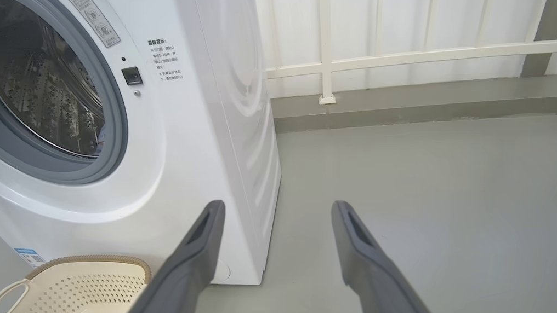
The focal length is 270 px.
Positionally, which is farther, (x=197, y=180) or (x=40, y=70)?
(x=40, y=70)

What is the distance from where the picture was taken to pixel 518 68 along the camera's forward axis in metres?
1.132

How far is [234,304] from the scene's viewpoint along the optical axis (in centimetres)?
53.8

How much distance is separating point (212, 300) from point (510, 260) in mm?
618

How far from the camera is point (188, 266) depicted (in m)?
0.072

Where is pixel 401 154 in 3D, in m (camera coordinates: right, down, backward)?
(0.426, -0.005, -0.946)

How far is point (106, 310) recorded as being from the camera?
557mm

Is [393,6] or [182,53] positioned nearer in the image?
[182,53]

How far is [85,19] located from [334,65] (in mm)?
956

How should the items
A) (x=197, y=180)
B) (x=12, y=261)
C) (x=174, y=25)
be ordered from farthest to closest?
(x=12, y=261), (x=197, y=180), (x=174, y=25)

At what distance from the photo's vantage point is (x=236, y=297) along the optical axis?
55.1 cm

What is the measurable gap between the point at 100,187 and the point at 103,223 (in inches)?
2.83

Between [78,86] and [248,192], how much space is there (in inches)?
21.69

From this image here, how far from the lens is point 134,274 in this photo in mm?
510

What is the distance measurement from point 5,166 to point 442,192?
3.258ft

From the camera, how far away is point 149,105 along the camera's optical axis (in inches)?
14.41

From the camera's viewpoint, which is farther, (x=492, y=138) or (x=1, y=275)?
(x=492, y=138)

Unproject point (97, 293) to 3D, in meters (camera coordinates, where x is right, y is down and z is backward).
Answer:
(-0.394, 0.299, -0.554)

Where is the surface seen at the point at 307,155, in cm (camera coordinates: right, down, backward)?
(11.3, -0.4, -103.5)

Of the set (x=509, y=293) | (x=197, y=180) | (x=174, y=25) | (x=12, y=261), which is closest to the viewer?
(x=174, y=25)

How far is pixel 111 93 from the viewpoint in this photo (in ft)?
1.188

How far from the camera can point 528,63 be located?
1110mm

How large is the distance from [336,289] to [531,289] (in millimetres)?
354
